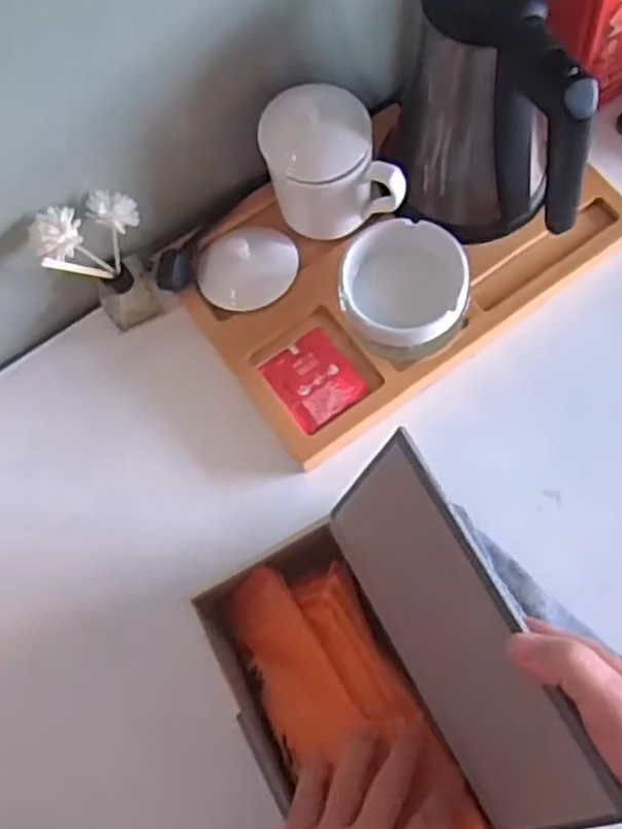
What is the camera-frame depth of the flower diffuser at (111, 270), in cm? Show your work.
Edge pixels: (85, 194), (135, 326)
True size across the line of sight: about 11.5 cm
Size in the image = sqrt((135 - 85)^2 + (326 - 194)^2) = 141 px
Focal length: about 770 px
Distance = focal length * true size / size in the image = 770 * 11.5 / 141 = 62.8 cm
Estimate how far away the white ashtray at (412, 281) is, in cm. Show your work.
Edge pixels: (403, 217), (403, 363)
True size across the line of sight: about 11.8 cm
Size in the image = 363 - 217 = 146 px
Distance = focal length * true size / size in the image = 770 * 11.8 / 146 = 62.2 cm
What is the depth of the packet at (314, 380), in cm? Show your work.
Edge pixels: (289, 344), (340, 415)
True size across the line of sight: about 7.2 cm
Size in the image = sqrt((340 - 289)^2 + (415 - 344)^2) = 87 px
Distance = focal length * true size / size in the image = 770 * 7.2 / 87 = 63.7 cm
